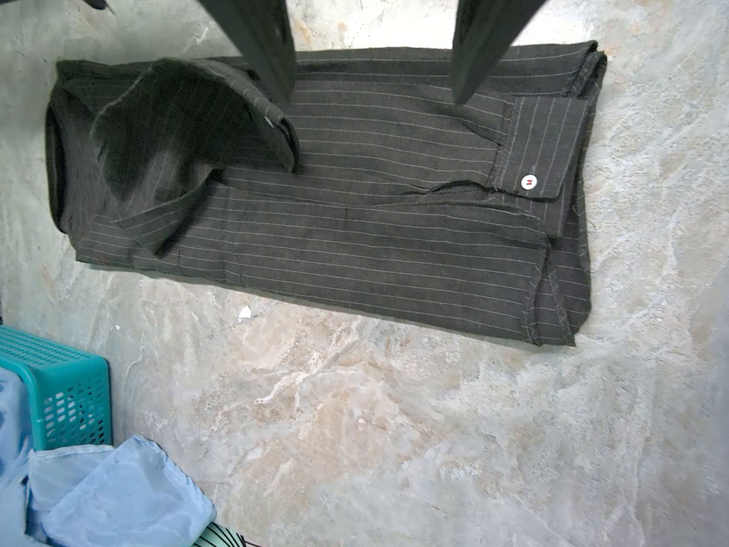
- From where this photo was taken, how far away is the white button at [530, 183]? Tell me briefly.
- 25.1 cm.
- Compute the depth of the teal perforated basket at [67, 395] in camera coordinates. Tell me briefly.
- About 44.3 cm from the camera.
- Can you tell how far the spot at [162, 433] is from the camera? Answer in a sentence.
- It's roughly 48.6 cm from the lens.
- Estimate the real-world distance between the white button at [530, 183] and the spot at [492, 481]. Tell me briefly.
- Looks like 28.0 cm.
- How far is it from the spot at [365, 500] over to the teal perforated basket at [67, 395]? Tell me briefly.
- Around 43.2 cm, point to point.
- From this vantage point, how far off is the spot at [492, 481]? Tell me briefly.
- 31.7 cm, roughly.
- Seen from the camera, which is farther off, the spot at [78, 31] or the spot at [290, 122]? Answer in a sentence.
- The farther one is the spot at [78, 31].
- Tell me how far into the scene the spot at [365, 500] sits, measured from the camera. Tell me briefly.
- About 37.5 cm from the camera.
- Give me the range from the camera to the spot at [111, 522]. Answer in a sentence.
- The camera is 41.1 cm from the spot at [111, 522].
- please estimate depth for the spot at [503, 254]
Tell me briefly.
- About 27.7 cm.
